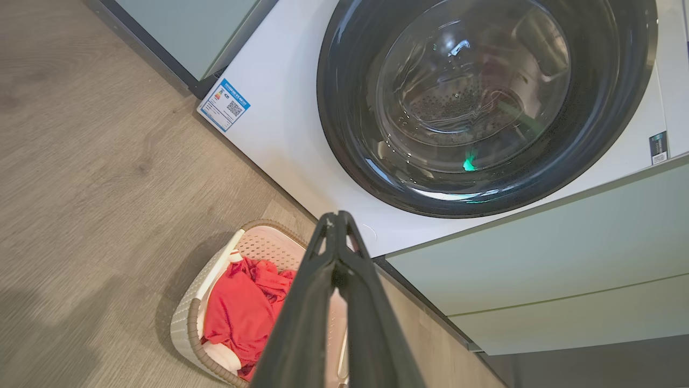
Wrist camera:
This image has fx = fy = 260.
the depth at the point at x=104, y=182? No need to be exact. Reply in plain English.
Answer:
Depth: 420 mm.
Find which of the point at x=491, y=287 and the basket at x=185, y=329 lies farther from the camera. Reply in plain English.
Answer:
My answer is the point at x=491, y=287.
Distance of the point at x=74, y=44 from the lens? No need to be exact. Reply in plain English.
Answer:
That's 463 mm.
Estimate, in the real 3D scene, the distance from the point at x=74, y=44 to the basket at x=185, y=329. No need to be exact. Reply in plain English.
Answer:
553 mm or so.
